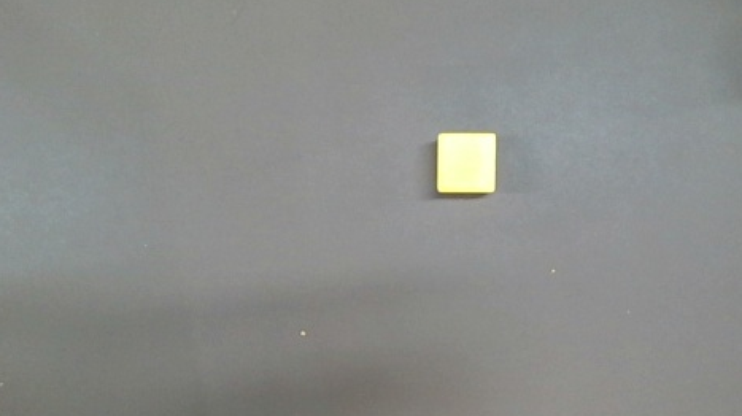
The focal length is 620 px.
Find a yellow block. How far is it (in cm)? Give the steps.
Pixel: (466, 156)
Opposite edges: (437, 163), (496, 163)
Apparent span = 496 − 437 = 59 px
Physical span ≈ 5.0 cm
Distance from the camera = focal length × physical span ÷ apparent span = 620 × 5.0 ÷ 59 = 52.5 cm
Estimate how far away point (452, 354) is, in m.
0.597
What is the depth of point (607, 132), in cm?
55.9
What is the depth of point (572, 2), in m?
0.542
